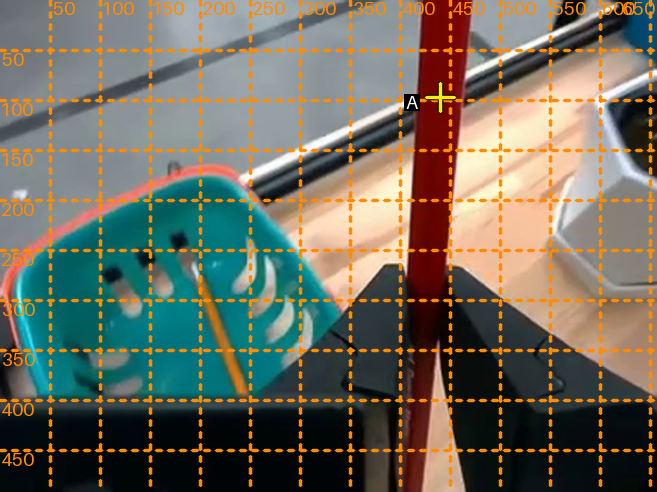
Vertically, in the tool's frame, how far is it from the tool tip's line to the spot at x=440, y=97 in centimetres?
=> Up 4.2 cm.
